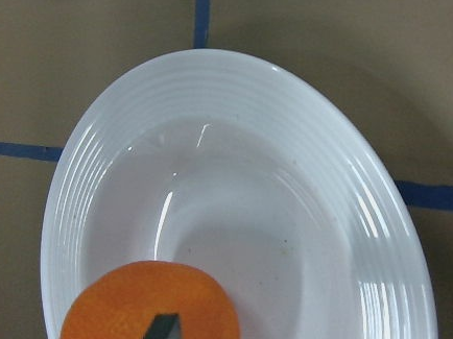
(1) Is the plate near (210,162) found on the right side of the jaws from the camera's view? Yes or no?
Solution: no
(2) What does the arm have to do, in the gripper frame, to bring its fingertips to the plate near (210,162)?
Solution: left 5.1 centimetres, then up 4.2 centimetres, then forward 7.8 centimetres
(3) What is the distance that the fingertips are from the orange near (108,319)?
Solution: 9.4 centimetres
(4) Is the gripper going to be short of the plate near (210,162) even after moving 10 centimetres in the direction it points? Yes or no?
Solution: no
